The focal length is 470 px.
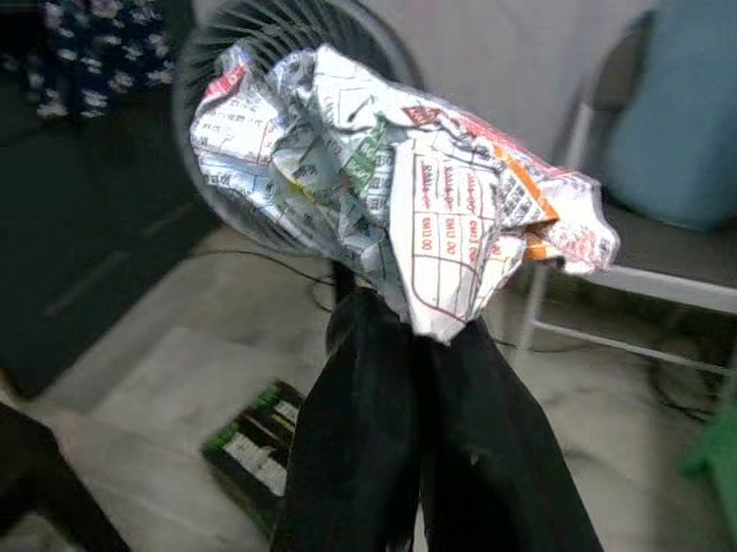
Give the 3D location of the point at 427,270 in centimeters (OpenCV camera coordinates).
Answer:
(0.9, 0.0, 6.7)

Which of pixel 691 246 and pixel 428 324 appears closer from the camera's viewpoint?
pixel 428 324

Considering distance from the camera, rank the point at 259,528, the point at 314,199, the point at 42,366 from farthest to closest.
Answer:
the point at 42,366 → the point at 259,528 → the point at 314,199

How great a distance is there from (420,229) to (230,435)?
792 mm

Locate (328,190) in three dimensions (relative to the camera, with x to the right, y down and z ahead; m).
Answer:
(-0.007, -0.015, 0.086)

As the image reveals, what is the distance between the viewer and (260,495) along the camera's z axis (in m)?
0.698

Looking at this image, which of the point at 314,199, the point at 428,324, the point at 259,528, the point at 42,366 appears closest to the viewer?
the point at 428,324

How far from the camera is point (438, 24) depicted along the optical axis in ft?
3.211

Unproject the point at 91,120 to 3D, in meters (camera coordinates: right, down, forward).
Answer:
(-0.552, -0.308, 0.942)

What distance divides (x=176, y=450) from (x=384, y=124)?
3.090 feet

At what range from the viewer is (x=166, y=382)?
0.981 metres

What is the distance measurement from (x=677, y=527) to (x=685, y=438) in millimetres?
174

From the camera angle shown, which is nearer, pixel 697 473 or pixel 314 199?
pixel 314 199

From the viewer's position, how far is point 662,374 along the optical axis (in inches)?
39.91

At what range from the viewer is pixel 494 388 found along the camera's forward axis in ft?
0.203

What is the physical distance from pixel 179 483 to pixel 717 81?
1168 mm

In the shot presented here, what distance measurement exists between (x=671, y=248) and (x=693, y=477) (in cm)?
42.0

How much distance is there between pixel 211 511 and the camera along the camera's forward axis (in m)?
0.808

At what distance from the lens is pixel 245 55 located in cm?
9.5

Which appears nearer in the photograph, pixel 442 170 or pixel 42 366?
pixel 442 170

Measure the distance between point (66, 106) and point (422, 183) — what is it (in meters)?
0.991

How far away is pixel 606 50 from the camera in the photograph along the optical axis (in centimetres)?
87.2

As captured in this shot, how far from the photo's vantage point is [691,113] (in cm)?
81.5
